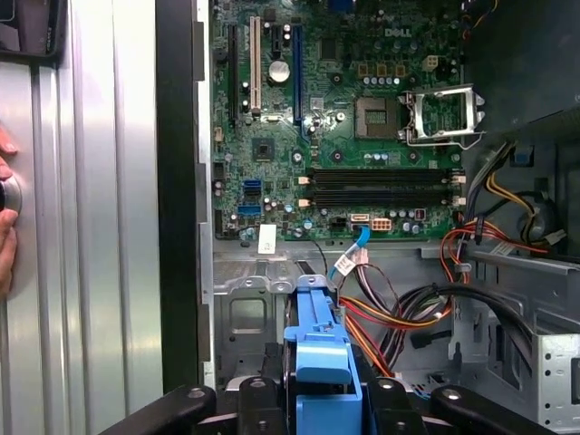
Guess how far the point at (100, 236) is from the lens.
Estimated at 35.7 centimetres.

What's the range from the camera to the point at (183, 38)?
Depth: 18.6 centimetres.

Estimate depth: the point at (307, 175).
33.7 centimetres or so.

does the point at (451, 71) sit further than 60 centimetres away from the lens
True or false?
False.

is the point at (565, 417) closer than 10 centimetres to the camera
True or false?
False.

